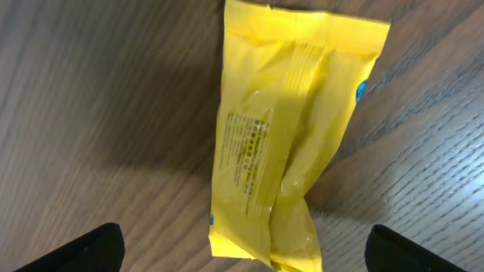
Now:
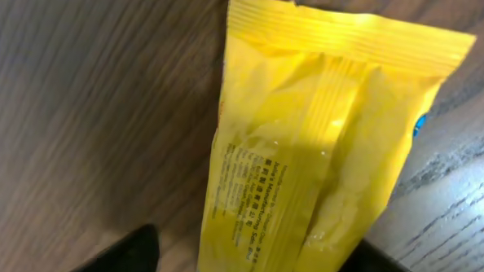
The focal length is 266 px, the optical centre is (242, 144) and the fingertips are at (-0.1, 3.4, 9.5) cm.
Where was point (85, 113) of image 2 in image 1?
[118, 101]
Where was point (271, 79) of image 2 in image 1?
[257, 62]
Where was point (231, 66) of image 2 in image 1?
[228, 55]
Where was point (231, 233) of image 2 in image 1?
[233, 176]
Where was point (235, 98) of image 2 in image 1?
[232, 78]
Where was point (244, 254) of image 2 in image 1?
[242, 189]
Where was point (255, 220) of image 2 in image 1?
[249, 164]
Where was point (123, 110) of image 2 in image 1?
[148, 96]
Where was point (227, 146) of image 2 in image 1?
[228, 114]
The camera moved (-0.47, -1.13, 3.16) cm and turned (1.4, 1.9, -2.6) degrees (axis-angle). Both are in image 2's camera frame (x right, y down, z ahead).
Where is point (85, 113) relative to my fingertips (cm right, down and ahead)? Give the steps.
Same point in image 1: (118, 101)
Lens distortion: small
Corrected for the turn = (118, 101) rotated by (-1.4, -1.9, 2.6) degrees = (110, 101)
Parallax in x = 110 − 85 = 25 px
Pixels from centre = 110 − 242 = -132 px
Depth = (focal length × move right − pixels from centre × move ahead) / parallax = (266 × (-0.47) − (-132) × 3.16) / 25 = (-125.02 − (-417.12)) / 25 = 292.1 / 25 = 11.7 cm
Right of the camera = (x − centre x) × depth / focal length = (85 − 242) × 11.7 / 266 = -6.9 cm
Down from the camera = (y − centre y) × depth / focal length = (113 − 144) × 11.7 / 266 = -1.4 cm
From the fingertips = (right, down, depth) − fingertips = (-6.9, -1.4, 11.7) − (-0.1, 3.4, 9.5) = (-6.8, -4.8, 2.2) cm
Between the fingers? no
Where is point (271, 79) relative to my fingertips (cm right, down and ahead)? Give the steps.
Same point in image 1: (257, 62)
Lens distortion: small, but there's too little parallax to triangulate reliably
Depth by eye ≈ 8.2 cm
Right of the camera = (x − centre x) × depth / focal length = (271 − 242) × 8.2 / 266 = 0.9 cm
Down from the camera = (y − centre y) × depth / focal length = (79 − 144) × 8.2 / 266 = -2.0 cm
From the fingertips = (right, down, depth) − fingertips = (0.9, -2.0, 8.2) − (-0.1, 3.4, 9.5) = (1.0, -5.4, -1.3) cm
Between the fingers? no
